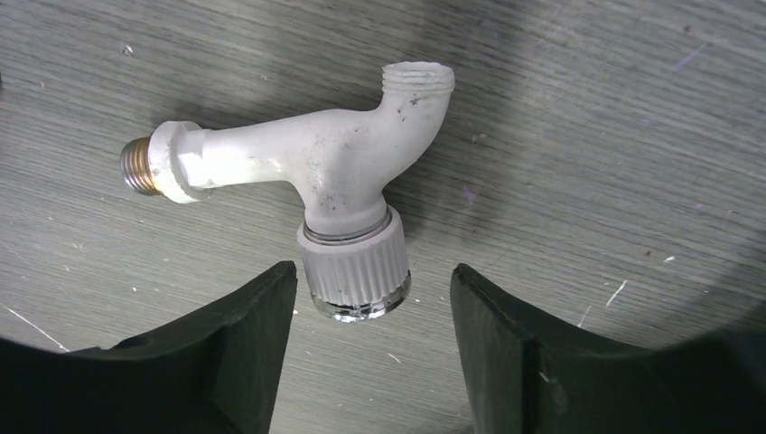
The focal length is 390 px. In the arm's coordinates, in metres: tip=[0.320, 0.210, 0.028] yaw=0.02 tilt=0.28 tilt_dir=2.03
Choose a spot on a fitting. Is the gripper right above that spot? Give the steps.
Fitting: pixel (336, 151)
Where the gripper would land: (370, 269)
Gap right in the image ≈ -0.008 m
Gap up in the image ≈ 0.052 m
Image right, in the arm's axes = (cos(yaw), sin(yaw)) = (cos(0.02), sin(0.02)) = (1.000, 0.020)
Image up, in the arm's axes = (-sin(yaw), cos(yaw)) = (-0.020, 1.000)
Move = gap right * image right + gap up * image up = -0.008 * (1.000, 0.020) + 0.052 * (-0.020, 1.000) = (-0.009, 0.052) m
New position = tip + move = (0.320, 0.210) + (-0.009, 0.052) = (0.311, 0.262) m
Length of the move = sqrt((-0.009)^2 + 0.052^2) = 0.053 m
Lined up (within 0.02 m)? 0.053 >= 0.02, so no
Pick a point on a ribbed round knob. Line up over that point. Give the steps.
Ribbed round knob: pixel (358, 267)
Where the gripper would land: (370, 269)
Gap right in the image ≈ -0.001 m
Gap up in the image ≈ 0.018 m
Image right, in the arm's axes = (cos(yaw), sin(yaw)) = (cos(0.02), sin(0.02)) = (1.000, 0.020)
Image up, in the arm's axes = (-sin(yaw), cos(yaw)) = (-0.020, 1.000)
Move = gap right * image right + gap up * image up = -0.001 * (1.000, 0.020) + 0.018 * (-0.020, 1.000) = (-0.001, 0.018) m
New position = tip + move = (0.320, 0.210) + (-0.001, 0.018) = (0.319, 0.228) m
Length of the move = sqrt((-0.001)^2 + 0.018^2) = 0.018 m
Lined up before the move (within 0.02 m)? 0.018 < 0.02, so yes
